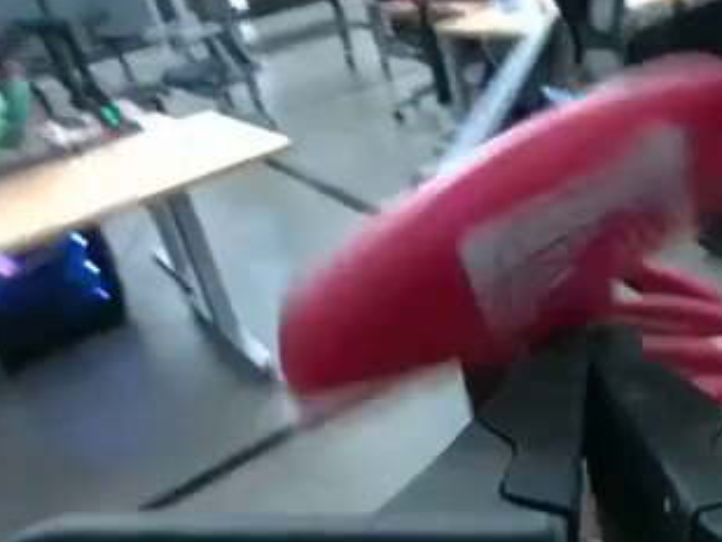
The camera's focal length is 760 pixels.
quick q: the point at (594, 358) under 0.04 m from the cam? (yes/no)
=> no
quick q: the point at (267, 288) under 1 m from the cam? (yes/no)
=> no
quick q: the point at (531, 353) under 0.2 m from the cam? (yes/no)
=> yes
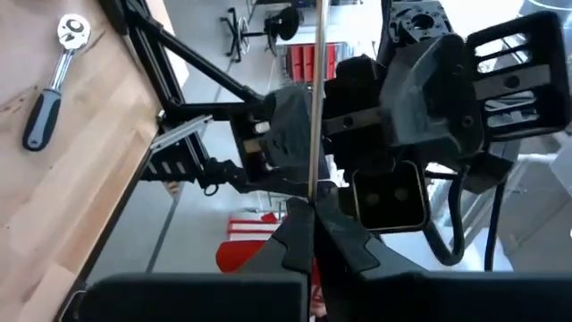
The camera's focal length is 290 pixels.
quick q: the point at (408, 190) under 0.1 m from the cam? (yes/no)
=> no
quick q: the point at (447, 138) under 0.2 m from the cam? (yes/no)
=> yes
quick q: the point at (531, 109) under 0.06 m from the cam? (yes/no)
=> no
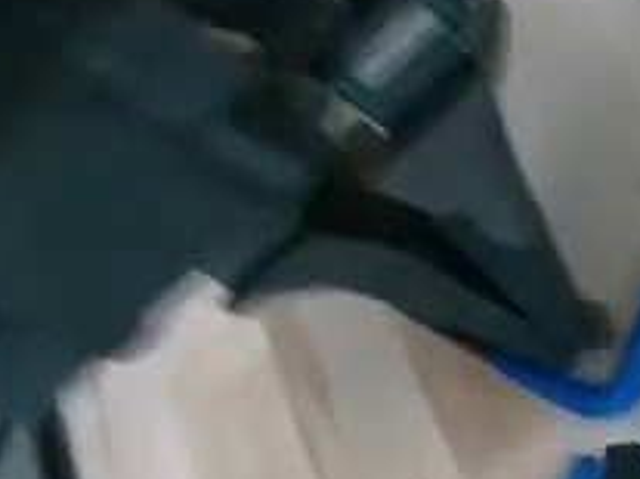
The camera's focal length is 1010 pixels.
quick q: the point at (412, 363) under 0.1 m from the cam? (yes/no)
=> no
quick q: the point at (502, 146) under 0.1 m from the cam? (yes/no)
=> no
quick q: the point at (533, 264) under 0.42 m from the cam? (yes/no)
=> yes
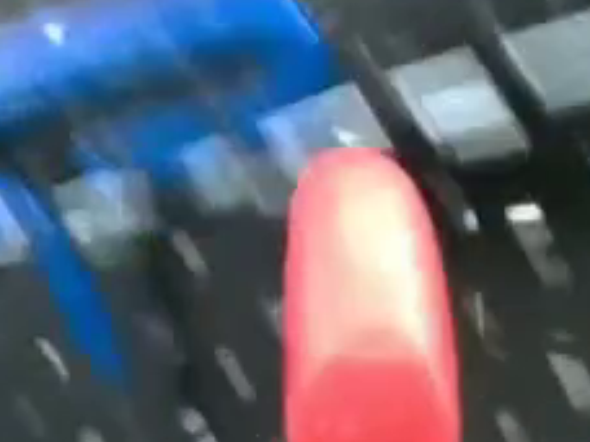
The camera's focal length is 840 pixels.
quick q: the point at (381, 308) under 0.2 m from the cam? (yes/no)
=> yes
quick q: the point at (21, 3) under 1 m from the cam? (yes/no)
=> no
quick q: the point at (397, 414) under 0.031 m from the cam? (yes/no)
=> no
